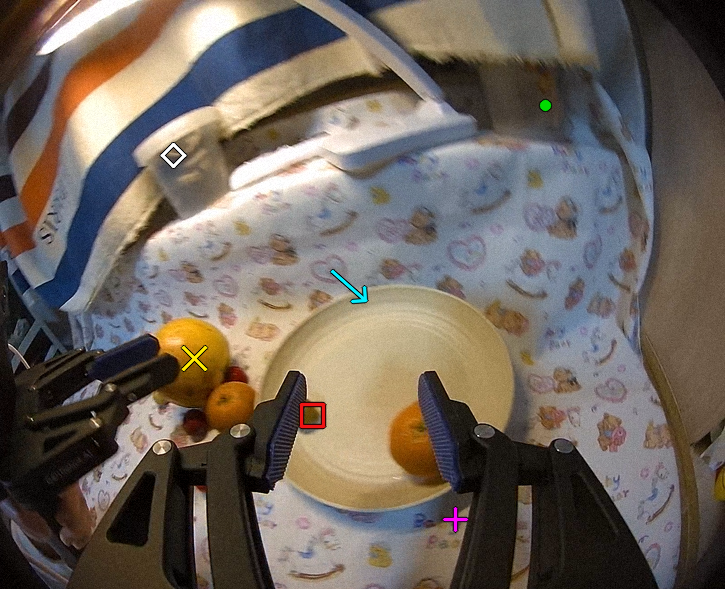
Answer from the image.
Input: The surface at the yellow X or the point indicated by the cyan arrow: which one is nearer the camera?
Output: surface at the yellow X
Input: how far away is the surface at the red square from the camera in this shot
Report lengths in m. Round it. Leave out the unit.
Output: 0.20
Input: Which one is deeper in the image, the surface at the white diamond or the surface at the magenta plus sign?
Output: surface at the white diamond
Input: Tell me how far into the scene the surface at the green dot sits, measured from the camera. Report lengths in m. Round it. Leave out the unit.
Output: 0.14
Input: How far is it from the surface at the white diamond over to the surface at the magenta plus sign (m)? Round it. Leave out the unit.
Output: 0.39
